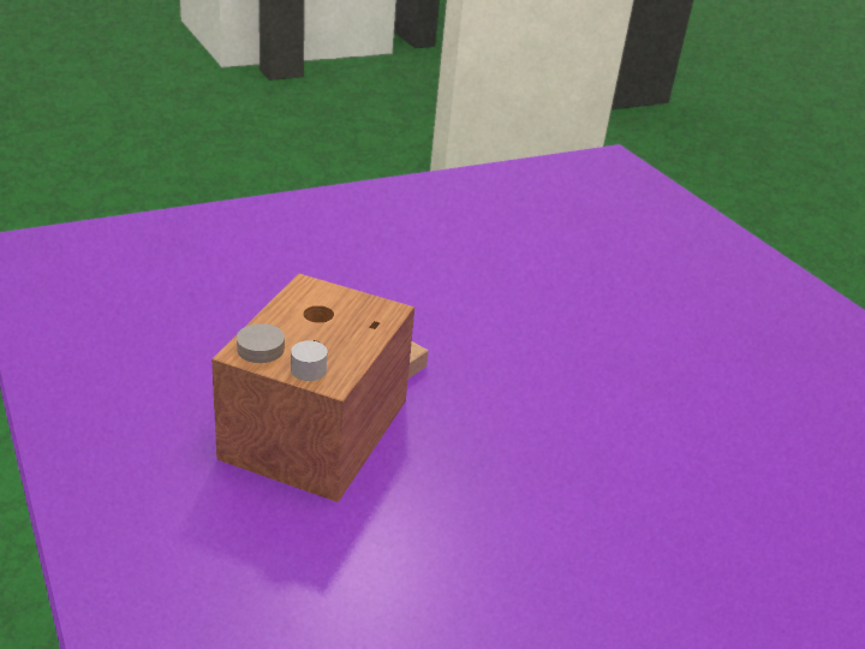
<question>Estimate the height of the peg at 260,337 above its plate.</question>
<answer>About 0.8 cm.</answer>
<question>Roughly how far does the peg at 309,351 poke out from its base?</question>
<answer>About 1.2 cm.</answer>
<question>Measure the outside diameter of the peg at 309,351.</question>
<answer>About 1.9 cm.</answer>
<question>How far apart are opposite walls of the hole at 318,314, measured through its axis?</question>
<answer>About 1.7 cm.</answer>
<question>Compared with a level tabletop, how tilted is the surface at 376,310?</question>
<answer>About 0°.</answer>
